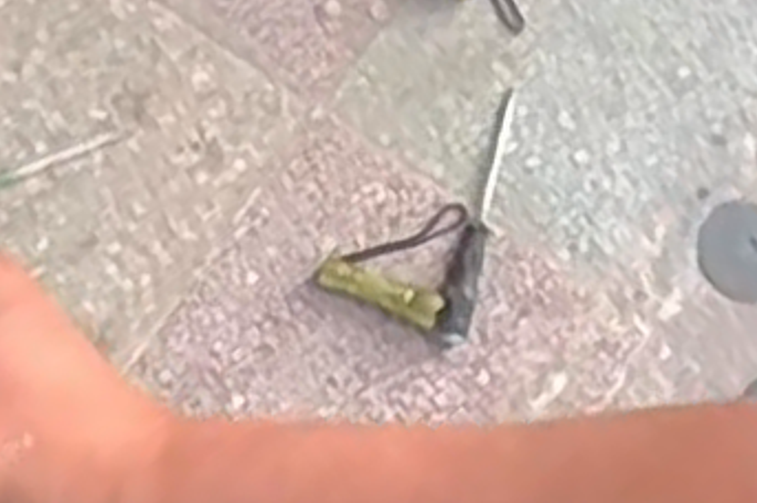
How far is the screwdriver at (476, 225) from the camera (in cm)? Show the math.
Opposite edges: (504, 95), (455, 347)
True size across the line of sight ≈ 24.6 cm
Size in pixels = √((504 − 455)² + (347 − 95)²) = 257 px
Focal length ≈ 1460 px
Distance = focal length × true size / size in pixels = 1460 × 24.6 / 257 = 139.8 cm
